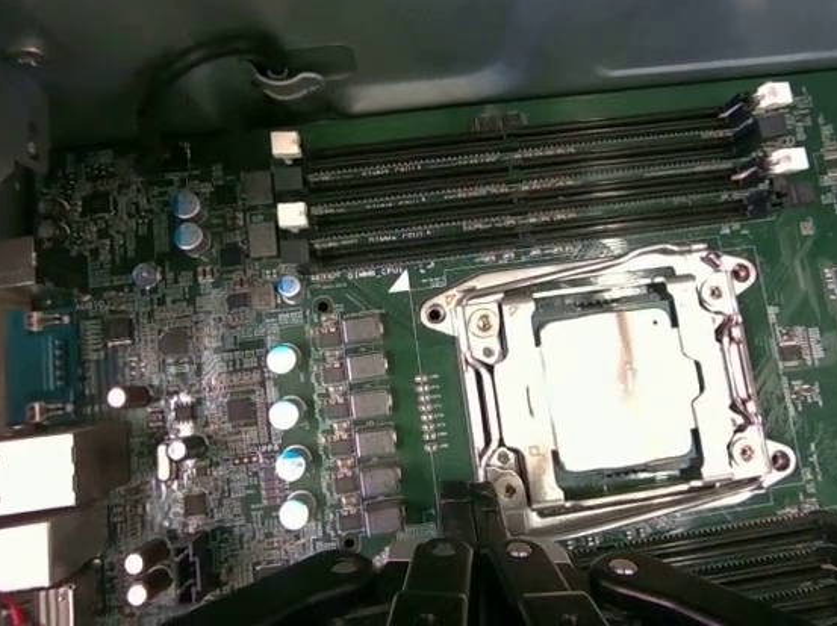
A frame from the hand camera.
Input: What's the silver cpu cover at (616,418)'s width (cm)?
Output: 8.3 cm
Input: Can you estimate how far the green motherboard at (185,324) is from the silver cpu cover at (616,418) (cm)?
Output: 12.5 cm
